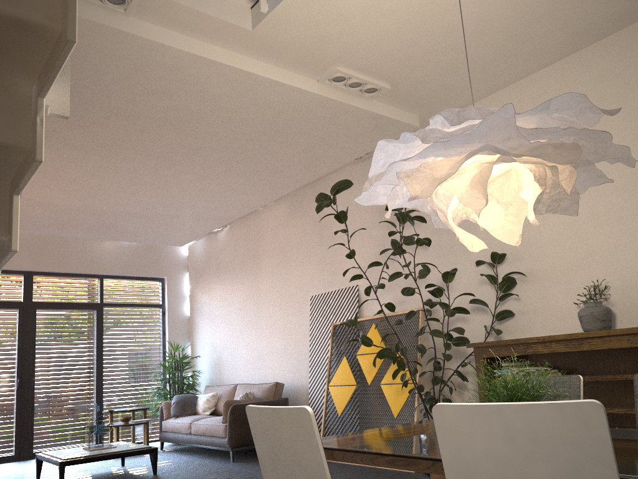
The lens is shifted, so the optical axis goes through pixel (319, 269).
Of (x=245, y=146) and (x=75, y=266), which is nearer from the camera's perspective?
(x=245, y=146)

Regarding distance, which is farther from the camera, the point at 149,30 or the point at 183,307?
the point at 183,307

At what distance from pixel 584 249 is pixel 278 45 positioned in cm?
299

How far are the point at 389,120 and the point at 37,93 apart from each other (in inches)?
175

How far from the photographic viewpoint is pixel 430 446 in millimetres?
2086

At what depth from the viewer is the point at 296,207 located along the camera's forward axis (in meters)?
7.84

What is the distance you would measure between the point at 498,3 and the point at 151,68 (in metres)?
2.65

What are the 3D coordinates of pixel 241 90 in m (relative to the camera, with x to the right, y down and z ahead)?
(-0.66, -1.53, 4.71)

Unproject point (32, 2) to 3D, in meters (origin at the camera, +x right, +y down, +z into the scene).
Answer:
(-0.63, -0.58, 1.20)

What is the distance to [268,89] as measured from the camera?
4731mm

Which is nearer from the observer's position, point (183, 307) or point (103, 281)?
point (103, 281)

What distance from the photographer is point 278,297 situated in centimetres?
807

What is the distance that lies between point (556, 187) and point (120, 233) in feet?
25.6

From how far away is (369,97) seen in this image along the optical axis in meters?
5.19

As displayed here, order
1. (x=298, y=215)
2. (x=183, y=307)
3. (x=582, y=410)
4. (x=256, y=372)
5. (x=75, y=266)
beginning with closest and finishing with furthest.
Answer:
1. (x=582, y=410)
2. (x=298, y=215)
3. (x=256, y=372)
4. (x=75, y=266)
5. (x=183, y=307)

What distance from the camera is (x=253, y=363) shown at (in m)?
8.50

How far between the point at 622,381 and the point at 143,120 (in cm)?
464

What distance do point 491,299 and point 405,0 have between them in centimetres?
276

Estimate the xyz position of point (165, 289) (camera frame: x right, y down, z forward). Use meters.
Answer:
(-2.84, 0.37, 10.20)

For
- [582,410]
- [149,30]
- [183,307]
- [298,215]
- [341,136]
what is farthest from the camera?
[183,307]

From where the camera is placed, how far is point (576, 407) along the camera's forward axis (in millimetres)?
1280

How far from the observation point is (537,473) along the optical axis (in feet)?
4.41

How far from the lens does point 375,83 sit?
4.94 meters
